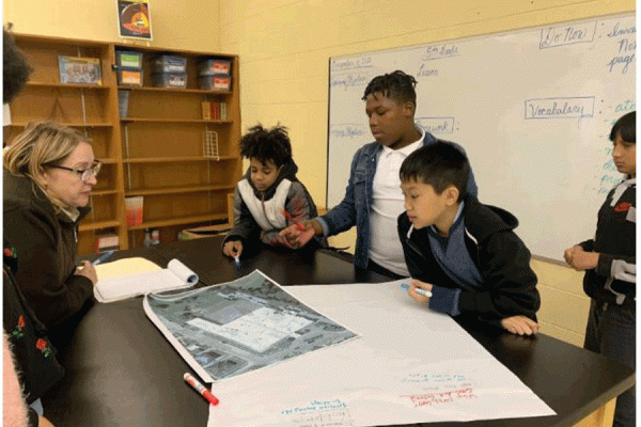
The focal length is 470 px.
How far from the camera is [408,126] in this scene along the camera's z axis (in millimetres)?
1846

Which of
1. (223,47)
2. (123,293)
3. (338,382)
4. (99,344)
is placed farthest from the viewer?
(223,47)

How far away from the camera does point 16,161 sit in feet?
4.43

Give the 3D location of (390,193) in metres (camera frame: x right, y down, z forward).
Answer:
(0.28, -0.08, 1.85)

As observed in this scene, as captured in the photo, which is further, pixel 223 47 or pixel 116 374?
pixel 223 47

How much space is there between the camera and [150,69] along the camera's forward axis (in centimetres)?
445

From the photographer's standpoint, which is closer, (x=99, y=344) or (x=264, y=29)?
(x=99, y=344)

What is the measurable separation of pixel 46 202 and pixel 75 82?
320 centimetres

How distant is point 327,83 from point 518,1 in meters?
1.58

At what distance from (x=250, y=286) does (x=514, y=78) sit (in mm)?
1933

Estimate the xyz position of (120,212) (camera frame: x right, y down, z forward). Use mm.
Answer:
(-1814, -5, 4250)

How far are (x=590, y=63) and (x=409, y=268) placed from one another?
1559 millimetres

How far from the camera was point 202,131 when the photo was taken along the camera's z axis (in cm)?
489

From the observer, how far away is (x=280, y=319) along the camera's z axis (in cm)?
118

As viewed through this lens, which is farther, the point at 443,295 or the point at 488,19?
the point at 488,19

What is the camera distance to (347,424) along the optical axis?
764 mm

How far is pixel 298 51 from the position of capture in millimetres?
3973

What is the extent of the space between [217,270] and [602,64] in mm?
1991

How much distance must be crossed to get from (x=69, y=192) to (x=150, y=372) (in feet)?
2.41

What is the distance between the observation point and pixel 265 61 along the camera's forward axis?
4.38 m

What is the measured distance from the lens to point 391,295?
1379mm

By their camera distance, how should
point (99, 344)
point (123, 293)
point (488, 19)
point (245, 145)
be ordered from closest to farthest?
point (99, 344), point (123, 293), point (245, 145), point (488, 19)

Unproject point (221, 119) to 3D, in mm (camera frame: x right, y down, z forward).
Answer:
(-1024, -980, 4863)
